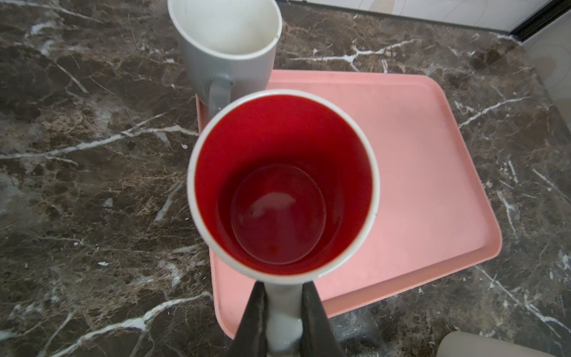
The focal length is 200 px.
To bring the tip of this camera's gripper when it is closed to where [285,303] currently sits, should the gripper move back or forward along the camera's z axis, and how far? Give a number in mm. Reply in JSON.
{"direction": "back", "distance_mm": 18}

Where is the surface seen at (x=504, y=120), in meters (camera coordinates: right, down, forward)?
(0.414, -0.102, 0.373)

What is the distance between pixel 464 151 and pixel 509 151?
0.431 ft

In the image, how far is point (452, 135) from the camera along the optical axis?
316mm

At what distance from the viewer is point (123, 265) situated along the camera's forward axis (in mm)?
176

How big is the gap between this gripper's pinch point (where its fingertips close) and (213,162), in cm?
6.6

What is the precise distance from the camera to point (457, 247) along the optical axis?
265mm

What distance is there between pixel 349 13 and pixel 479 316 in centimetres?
46.1

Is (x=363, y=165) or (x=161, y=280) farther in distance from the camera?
(x=161, y=280)

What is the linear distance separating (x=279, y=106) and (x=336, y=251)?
0.07 m

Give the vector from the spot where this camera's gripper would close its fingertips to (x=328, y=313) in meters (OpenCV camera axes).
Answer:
(0.045, 0.073, 0.101)

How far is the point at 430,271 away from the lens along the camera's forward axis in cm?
24.1

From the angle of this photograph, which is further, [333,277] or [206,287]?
[333,277]

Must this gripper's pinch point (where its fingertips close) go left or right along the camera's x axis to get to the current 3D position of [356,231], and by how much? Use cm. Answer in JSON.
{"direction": "right", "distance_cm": 3.0}

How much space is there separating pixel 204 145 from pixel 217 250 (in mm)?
39

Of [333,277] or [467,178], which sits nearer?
[333,277]

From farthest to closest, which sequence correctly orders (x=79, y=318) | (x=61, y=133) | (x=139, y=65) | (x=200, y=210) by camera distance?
(x=139, y=65) → (x=61, y=133) → (x=79, y=318) → (x=200, y=210)

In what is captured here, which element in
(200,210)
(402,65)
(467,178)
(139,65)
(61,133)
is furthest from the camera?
(402,65)

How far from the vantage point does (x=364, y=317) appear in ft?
0.70

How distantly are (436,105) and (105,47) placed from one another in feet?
1.53

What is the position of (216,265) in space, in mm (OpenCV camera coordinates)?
(-62, 76, 185)

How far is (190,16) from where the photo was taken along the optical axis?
6.09 inches

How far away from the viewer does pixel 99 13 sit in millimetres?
233

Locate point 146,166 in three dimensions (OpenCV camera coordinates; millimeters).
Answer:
(-138, -11, 201)

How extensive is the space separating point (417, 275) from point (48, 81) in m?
0.44

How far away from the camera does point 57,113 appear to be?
0.20 meters

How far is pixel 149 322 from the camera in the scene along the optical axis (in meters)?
0.17
